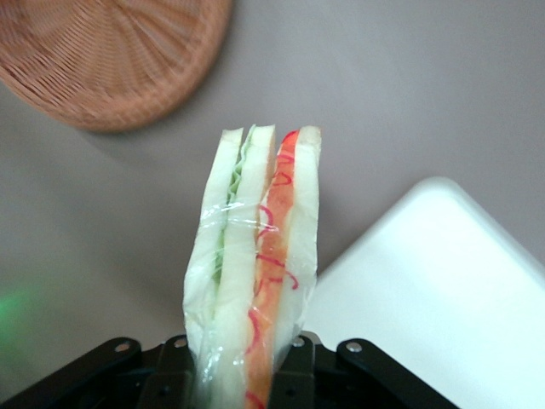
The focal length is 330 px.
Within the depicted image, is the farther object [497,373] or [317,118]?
[497,373]

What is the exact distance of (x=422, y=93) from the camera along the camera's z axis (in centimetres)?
35.3

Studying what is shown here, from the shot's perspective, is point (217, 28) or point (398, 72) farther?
point (398, 72)

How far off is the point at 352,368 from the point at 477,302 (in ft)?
1.274

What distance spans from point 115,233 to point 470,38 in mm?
479

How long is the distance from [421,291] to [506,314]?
0.106 metres

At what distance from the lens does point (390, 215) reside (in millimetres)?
392

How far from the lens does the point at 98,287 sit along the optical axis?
0.477 meters

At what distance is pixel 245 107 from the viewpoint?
0.380 meters

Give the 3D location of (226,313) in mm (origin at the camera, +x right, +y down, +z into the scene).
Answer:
(-15, 31, 99)

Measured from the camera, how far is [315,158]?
134 millimetres

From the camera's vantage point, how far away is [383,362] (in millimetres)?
96

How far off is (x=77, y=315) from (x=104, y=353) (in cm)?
48.2

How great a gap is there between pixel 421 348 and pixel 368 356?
0.396 m

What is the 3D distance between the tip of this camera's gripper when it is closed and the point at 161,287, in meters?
0.338

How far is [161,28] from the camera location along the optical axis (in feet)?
1.172

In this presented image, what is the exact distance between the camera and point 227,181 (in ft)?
0.422

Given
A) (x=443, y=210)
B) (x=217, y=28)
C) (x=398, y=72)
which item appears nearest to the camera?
(x=217, y=28)

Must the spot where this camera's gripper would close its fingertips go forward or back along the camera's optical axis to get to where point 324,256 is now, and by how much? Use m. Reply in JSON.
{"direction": "forward", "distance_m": 0.255}

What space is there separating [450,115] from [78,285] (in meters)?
0.537

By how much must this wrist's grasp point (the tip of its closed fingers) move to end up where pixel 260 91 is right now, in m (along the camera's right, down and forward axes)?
(-0.005, -0.185, 0.210)

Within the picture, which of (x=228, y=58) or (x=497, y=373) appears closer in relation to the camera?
(x=228, y=58)

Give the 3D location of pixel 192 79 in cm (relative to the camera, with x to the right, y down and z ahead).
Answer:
(-8.2, -12.8, 32.7)

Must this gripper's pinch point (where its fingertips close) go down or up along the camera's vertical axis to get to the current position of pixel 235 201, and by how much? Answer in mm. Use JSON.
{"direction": "up", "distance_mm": 55}

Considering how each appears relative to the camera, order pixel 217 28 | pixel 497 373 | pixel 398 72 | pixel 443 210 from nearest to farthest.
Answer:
pixel 217 28
pixel 398 72
pixel 443 210
pixel 497 373

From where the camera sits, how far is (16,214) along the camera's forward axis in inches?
18.15

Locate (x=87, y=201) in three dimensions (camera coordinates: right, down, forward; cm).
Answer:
(-25.2, -1.0, 44.1)
